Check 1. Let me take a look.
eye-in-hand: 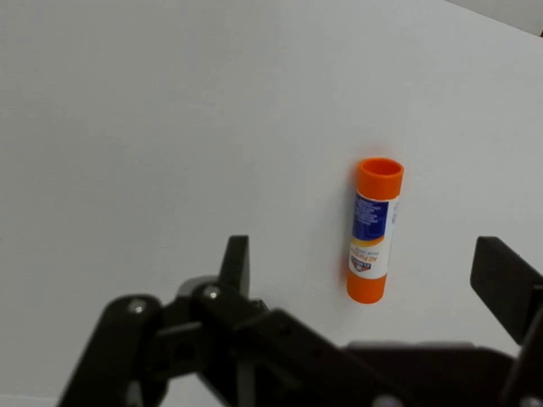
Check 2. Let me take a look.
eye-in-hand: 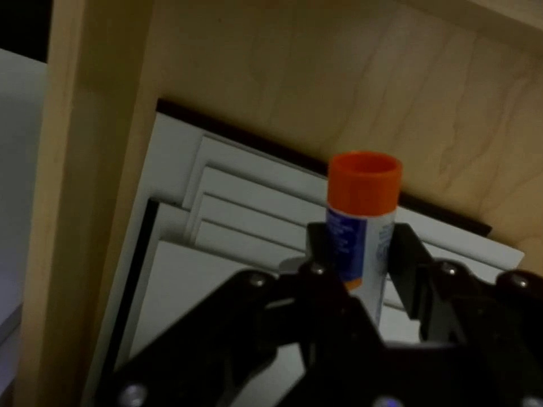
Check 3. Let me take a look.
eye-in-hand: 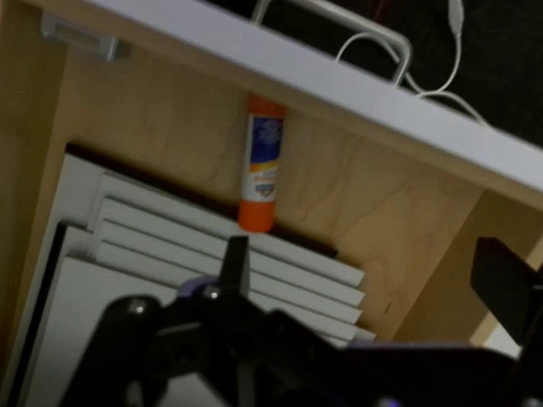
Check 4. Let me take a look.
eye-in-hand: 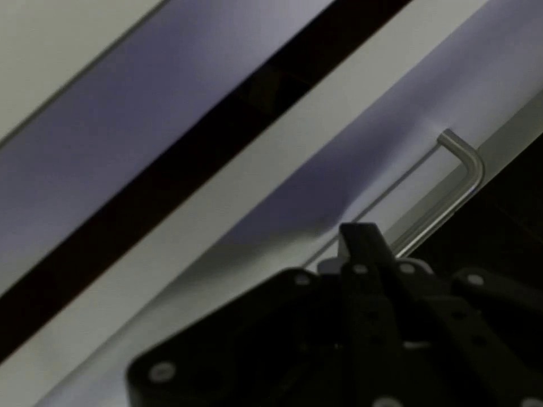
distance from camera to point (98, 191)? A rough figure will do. 0.12 m.
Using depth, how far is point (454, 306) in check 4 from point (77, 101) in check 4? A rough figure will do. 0.10 m.
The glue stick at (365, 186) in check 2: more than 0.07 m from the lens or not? Yes.
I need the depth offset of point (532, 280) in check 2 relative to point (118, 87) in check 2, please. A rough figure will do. -0.11 m.
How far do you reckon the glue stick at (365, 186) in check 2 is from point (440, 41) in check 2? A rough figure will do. 0.14 m.
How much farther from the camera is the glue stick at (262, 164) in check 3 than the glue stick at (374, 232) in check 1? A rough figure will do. 0.04 m.
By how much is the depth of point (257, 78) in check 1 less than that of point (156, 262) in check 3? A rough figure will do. 0.11 m.
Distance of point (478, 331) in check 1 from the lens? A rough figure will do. 0.36 m.
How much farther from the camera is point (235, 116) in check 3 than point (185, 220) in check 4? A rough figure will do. 0.19 m.
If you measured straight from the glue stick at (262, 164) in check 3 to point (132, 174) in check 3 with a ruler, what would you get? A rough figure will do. 0.11 m.
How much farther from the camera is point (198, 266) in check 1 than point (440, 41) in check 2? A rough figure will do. 0.06 m.
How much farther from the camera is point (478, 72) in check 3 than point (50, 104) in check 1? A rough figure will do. 0.77 m.
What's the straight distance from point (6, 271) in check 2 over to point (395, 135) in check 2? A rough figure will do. 0.31 m.
